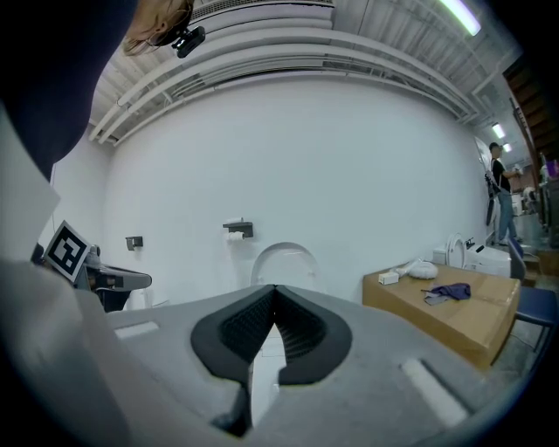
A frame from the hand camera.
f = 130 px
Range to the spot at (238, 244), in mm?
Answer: 852
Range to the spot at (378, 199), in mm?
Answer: 810
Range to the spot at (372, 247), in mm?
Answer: 793
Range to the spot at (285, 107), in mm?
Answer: 906
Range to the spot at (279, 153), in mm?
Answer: 878
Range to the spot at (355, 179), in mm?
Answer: 831
